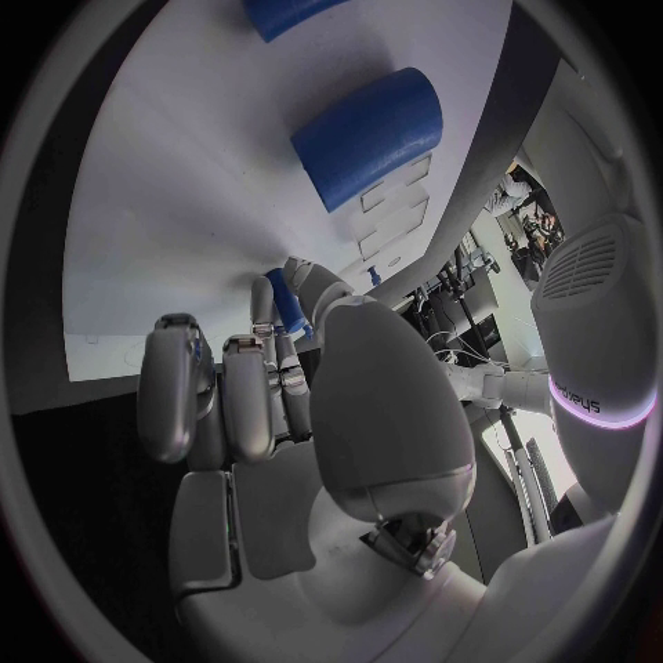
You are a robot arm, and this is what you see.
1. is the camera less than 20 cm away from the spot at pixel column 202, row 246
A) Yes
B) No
A) Yes
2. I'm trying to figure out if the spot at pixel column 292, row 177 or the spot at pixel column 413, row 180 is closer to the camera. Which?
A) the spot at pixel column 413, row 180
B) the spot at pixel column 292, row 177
B) the spot at pixel column 292, row 177
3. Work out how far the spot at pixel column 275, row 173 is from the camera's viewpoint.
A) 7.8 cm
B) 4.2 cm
A) 7.8 cm
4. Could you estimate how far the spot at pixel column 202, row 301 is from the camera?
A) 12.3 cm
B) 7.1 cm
A) 12.3 cm
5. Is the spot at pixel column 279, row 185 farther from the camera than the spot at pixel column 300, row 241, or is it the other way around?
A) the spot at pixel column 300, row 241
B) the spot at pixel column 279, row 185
A) the spot at pixel column 300, row 241
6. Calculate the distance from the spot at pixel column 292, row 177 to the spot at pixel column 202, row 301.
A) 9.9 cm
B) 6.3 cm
A) 9.9 cm
